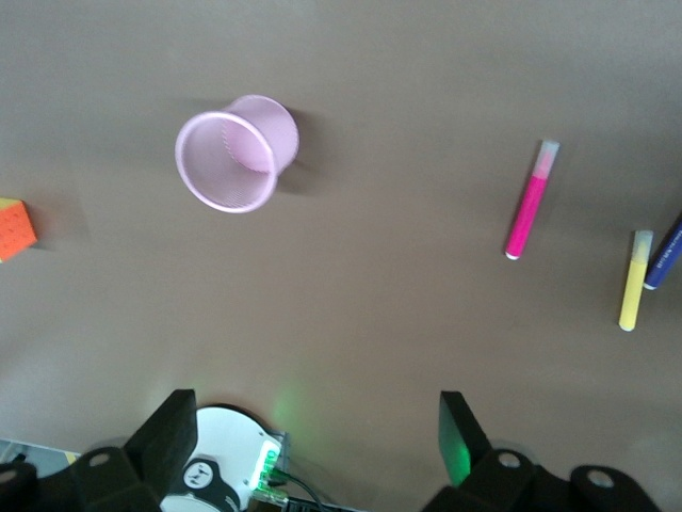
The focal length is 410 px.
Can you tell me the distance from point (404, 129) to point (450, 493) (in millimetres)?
378

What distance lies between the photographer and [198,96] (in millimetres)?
427

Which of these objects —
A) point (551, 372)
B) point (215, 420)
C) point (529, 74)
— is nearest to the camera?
point (529, 74)

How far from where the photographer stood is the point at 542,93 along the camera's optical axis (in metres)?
0.382

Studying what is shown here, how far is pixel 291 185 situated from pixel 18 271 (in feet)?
1.445

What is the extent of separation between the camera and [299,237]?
19.58 inches

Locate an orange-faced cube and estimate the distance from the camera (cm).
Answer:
(13, 229), 51.8 cm

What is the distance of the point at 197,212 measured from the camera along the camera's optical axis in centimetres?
49.9

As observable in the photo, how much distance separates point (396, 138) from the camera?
42.1cm

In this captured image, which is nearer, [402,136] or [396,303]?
[402,136]

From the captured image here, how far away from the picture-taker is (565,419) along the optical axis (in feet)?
1.948

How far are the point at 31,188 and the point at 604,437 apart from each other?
0.856m

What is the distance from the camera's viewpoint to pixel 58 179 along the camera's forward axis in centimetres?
50.2

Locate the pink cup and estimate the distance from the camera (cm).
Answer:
[237, 153], 44.6 cm

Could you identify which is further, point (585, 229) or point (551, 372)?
point (551, 372)

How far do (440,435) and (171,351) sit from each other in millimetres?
578

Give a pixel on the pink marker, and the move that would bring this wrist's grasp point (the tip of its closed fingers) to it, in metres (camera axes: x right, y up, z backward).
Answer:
[531,201], offset (0.204, 0.124, -0.261)

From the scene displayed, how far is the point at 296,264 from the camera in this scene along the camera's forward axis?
0.518 metres

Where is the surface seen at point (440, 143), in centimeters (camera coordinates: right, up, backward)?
(9.8, 11.8, -41.8)

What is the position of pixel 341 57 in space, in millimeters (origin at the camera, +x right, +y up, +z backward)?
(-2, 192, -389)
